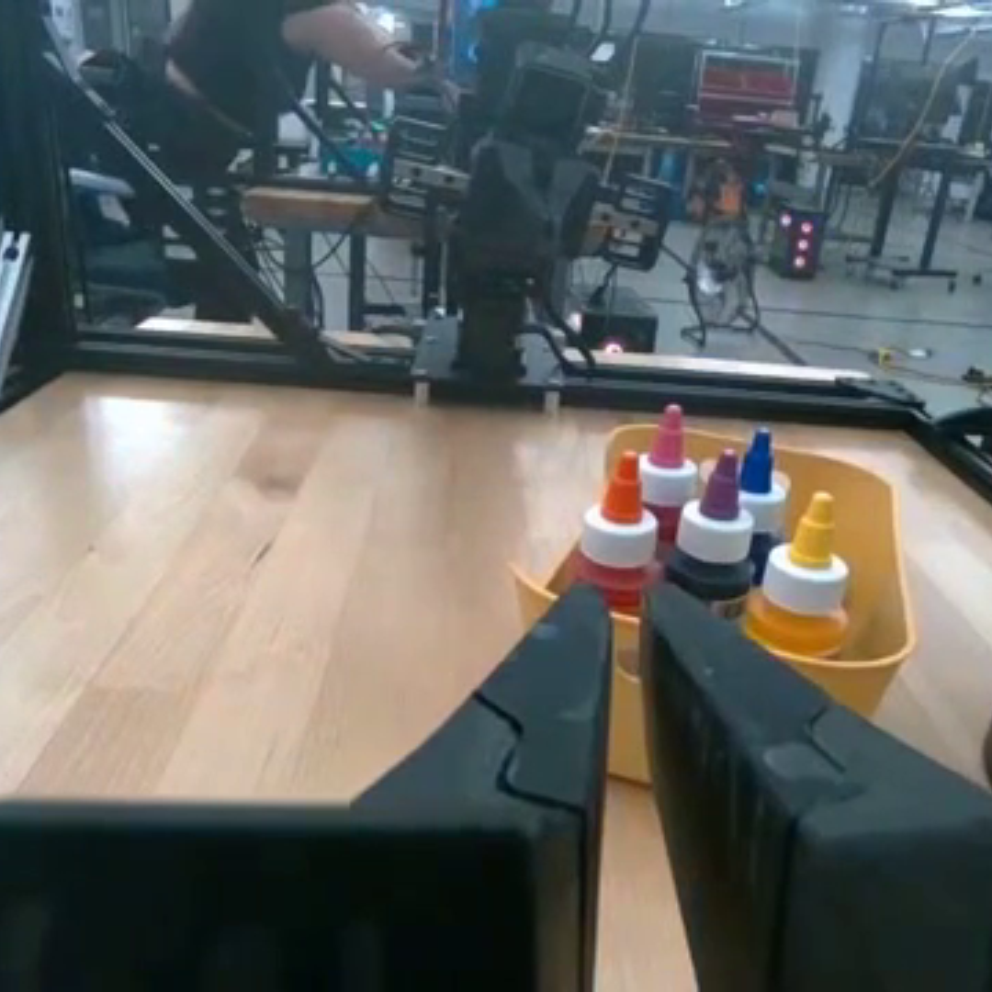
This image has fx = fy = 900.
**Question:** Compared with the jaws, is the orange-capped food coloring bottle seen at (792,621) on the left or the right? Answer in JSON.
**Answer:** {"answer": "right"}

**Question:** What advance is still needed to bring the fingertips level with the orange-capped food coloring bottle seen at (792,621), in cm? Answer in JSON.
**Answer:** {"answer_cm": 17.3}

